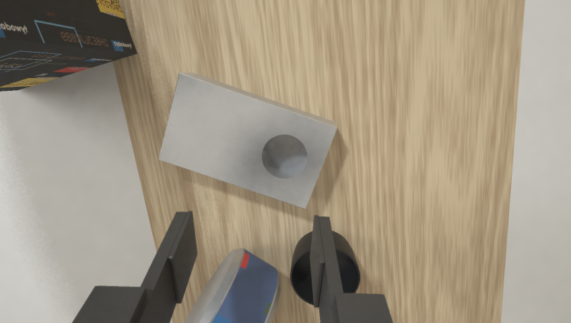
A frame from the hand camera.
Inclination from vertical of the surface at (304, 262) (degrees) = 90
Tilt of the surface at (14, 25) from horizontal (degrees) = 90
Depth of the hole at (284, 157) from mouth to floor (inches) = 0.9
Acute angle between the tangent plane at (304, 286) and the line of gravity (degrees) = 3
